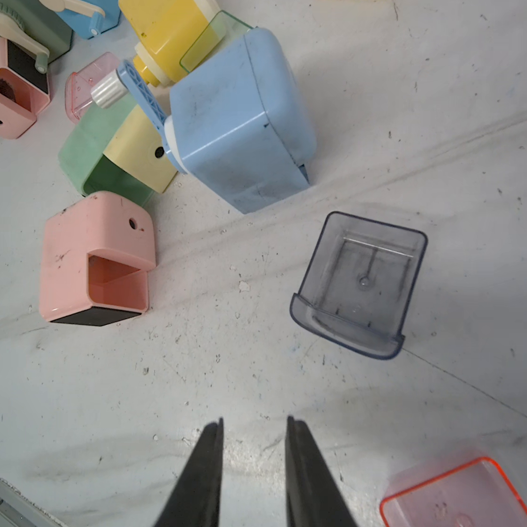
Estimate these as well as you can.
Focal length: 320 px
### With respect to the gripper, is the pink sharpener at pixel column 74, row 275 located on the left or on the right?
left

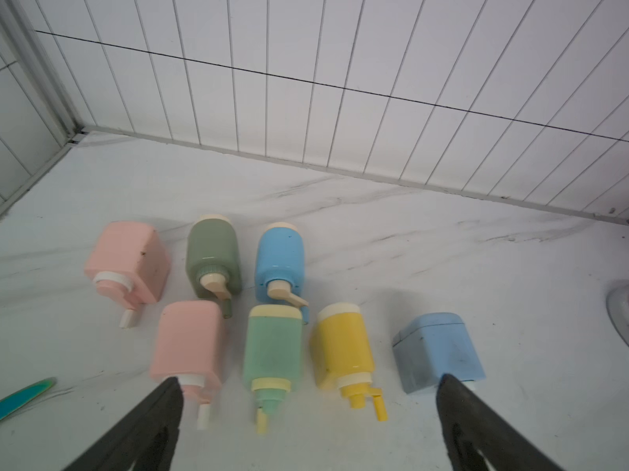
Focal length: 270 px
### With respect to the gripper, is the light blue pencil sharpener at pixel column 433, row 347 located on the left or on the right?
right

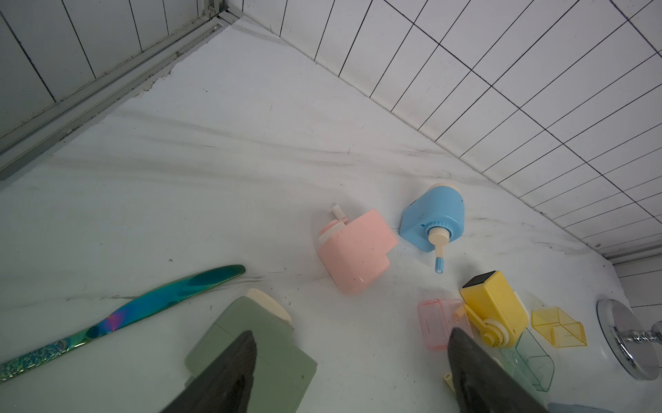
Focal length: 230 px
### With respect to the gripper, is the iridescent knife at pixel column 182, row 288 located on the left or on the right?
left

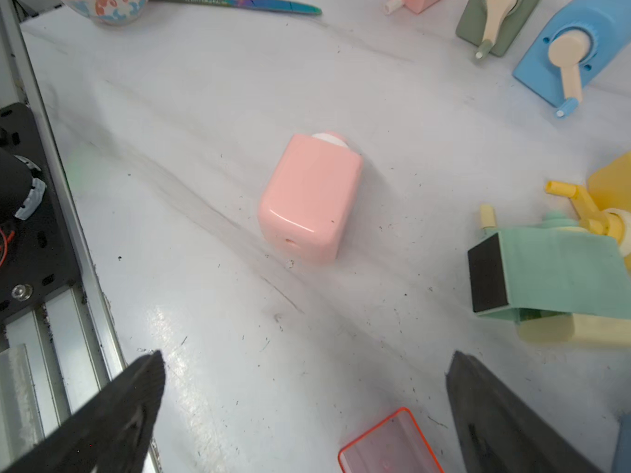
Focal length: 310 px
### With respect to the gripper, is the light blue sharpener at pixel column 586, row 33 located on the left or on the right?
right

